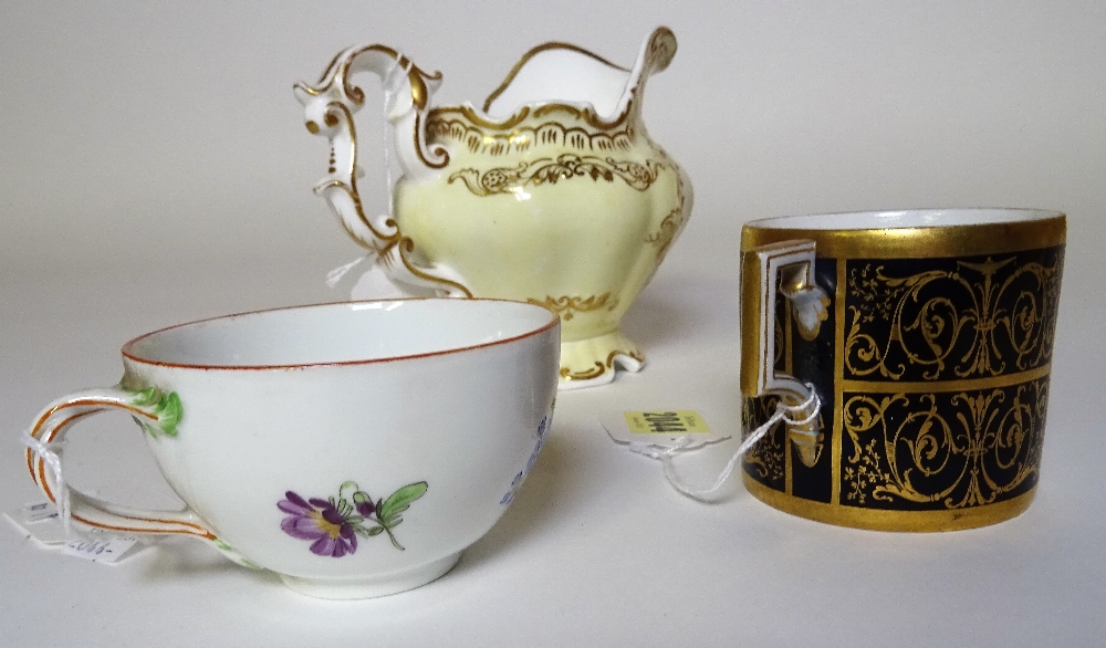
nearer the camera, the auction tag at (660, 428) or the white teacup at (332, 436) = white teacup
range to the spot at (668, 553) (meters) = 0.30
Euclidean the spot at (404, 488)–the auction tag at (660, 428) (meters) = 0.13
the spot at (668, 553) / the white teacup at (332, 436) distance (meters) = 0.08
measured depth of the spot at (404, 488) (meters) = 0.27
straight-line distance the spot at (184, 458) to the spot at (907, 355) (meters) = 0.14
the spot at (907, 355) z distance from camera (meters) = 0.29
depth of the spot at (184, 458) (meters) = 0.27
